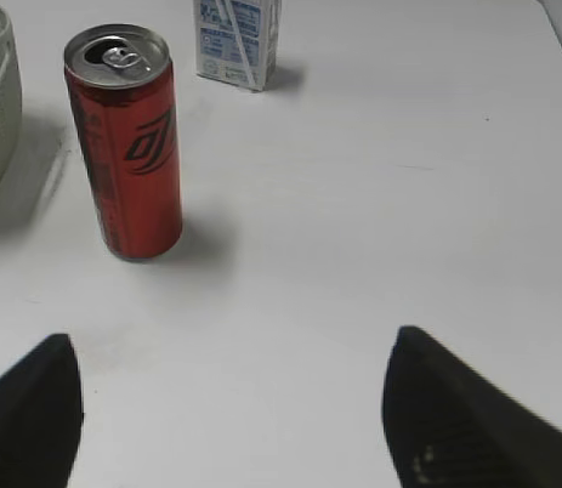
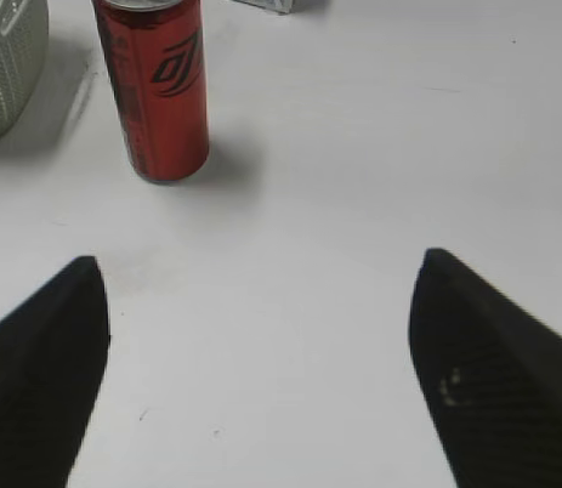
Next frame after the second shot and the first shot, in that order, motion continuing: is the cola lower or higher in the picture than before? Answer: Lower.
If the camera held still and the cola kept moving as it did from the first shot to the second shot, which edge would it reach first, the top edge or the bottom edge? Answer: The top edge.
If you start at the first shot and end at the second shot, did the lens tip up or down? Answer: Down.
